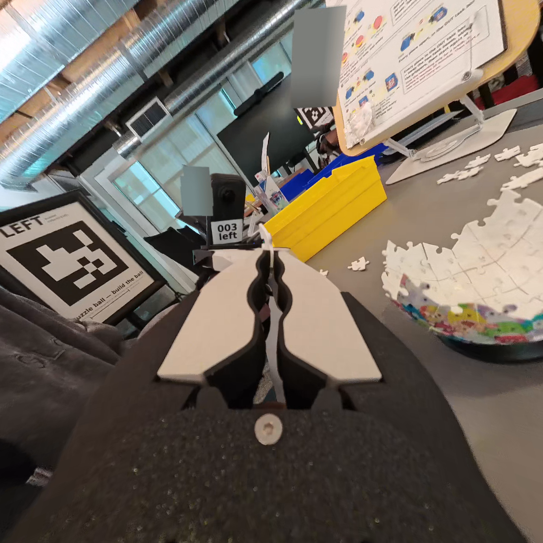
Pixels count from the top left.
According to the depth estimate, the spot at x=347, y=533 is 3.7 centimetres from the camera.
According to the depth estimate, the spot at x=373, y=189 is 51.0 centimetres from the camera.
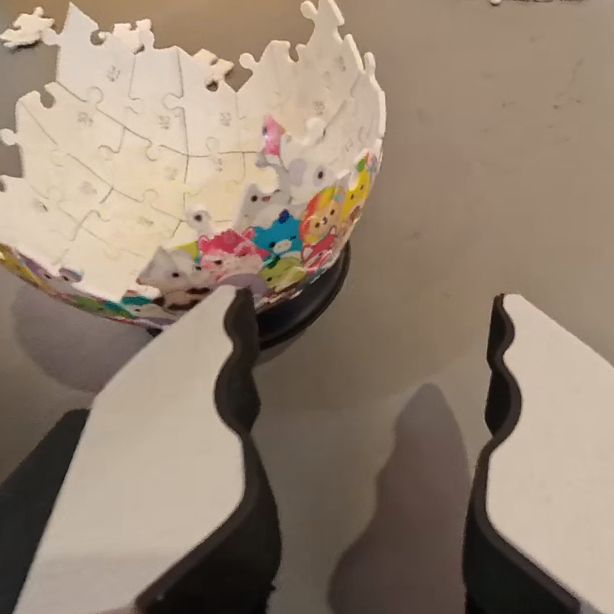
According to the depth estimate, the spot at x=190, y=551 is 6.8 centimetres from the camera.
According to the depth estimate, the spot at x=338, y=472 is 17.4 centimetres from the camera.
